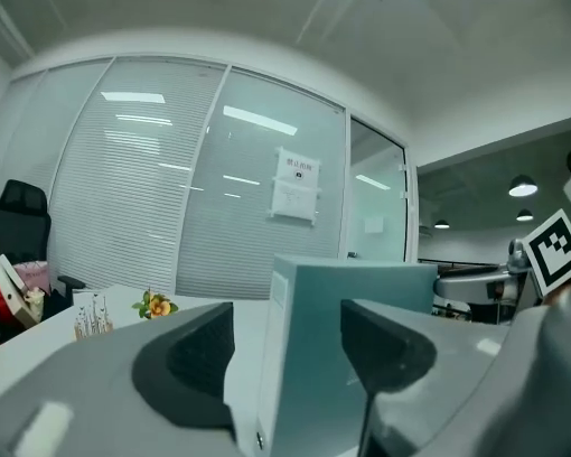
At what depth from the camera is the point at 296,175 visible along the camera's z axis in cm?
112.0

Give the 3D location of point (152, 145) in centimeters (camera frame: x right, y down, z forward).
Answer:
(-82.2, -50.7, 81.6)

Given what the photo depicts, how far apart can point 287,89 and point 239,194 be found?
0.972 metres

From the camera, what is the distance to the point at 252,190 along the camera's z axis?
1028 mm

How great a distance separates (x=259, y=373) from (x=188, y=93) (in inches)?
59.72

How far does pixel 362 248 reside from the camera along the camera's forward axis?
208.6 cm

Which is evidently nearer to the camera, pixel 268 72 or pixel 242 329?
pixel 242 329

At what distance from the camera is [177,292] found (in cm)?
86.4

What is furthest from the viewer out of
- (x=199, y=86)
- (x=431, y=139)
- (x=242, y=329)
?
(x=431, y=139)

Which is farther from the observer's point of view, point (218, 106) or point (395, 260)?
point (395, 260)

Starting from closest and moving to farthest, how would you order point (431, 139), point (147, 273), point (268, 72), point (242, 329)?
point (242, 329) → point (147, 273) → point (268, 72) → point (431, 139)

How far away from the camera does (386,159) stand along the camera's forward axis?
5.846ft

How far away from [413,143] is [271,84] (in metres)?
1.792

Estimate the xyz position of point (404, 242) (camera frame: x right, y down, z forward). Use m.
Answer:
(1.245, 0.157, 1.558)

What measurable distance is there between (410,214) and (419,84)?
184.4 cm

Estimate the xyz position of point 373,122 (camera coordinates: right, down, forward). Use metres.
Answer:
(0.888, -1.058, 1.409)

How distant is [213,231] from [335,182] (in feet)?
3.066

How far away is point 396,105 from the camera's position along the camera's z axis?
62.32 inches

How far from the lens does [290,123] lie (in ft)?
3.680

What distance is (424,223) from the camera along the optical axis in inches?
151.35

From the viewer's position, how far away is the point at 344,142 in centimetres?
128.4

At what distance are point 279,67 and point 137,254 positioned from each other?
5.738 ft
